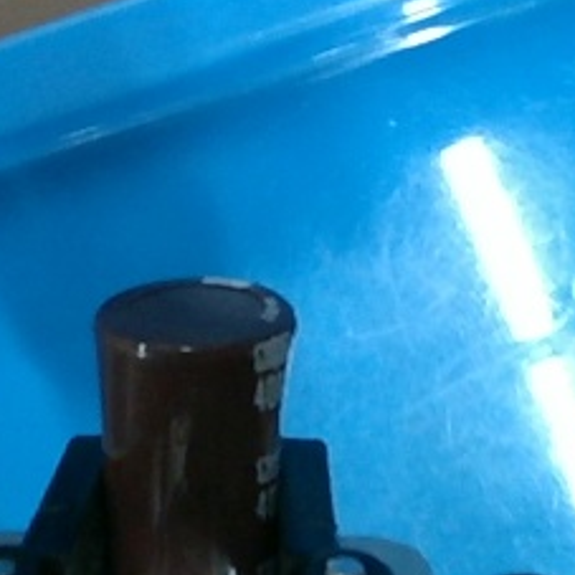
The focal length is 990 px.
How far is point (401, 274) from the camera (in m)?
0.19
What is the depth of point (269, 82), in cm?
17.8
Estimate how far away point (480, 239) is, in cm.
18.7
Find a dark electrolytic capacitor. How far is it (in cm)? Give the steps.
Position in the image: (188, 350)
Endpoints: (110, 507), (274, 507)
Size in pixels = 274 − 110 = 164 px
Actual size ≈ 2.4 cm
Depth = focal length × actual size ÷ size in pixels = 990 × 2.4 ÷ 164 = 14.5 cm
